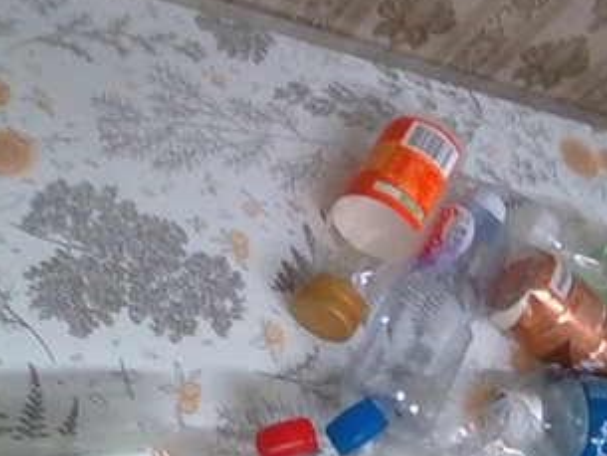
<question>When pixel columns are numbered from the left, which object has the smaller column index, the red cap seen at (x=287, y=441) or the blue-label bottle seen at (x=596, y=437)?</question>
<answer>The red cap</answer>
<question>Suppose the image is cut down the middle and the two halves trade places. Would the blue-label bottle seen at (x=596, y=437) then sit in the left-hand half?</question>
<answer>Yes</answer>
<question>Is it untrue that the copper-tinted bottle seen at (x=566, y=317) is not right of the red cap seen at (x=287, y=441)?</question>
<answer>Yes</answer>
